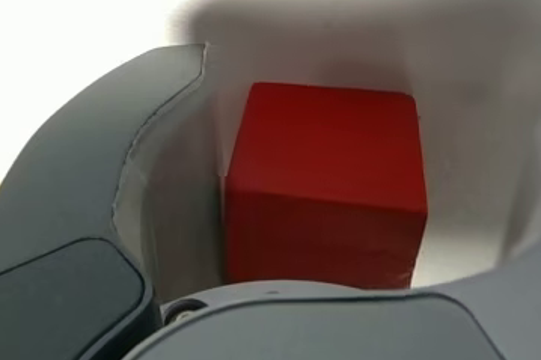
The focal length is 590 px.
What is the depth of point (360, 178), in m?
0.12
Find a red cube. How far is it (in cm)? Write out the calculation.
Location: (324, 180)
Edge pixels: (227, 180), (426, 192)
Size in the image = √((426 - 227)² + (192 - 180)²) = 199 px
Actual size ≈ 3.9 cm
Depth = focal length × actual size / size in the image = 590 × 3.9 / 199 = 11.6 cm
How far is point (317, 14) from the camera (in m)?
0.14
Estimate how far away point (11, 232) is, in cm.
7.7
